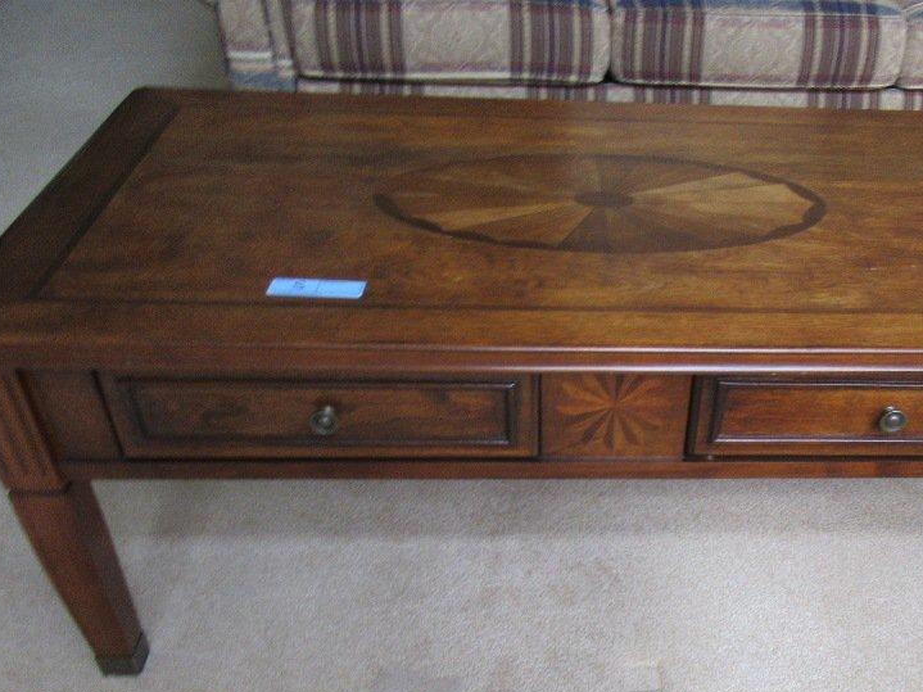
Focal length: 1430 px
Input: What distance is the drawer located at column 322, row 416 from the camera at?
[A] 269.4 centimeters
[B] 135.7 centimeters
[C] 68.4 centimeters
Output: B
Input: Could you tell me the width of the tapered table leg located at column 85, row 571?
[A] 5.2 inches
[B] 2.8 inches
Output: B
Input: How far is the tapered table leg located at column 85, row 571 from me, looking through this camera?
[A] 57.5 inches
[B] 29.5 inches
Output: A
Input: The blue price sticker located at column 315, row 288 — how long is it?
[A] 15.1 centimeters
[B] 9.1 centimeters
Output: B
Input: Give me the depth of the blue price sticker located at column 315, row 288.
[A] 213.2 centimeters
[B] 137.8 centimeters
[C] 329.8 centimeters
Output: B
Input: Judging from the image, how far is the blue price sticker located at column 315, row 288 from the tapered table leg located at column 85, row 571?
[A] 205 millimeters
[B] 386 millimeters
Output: B
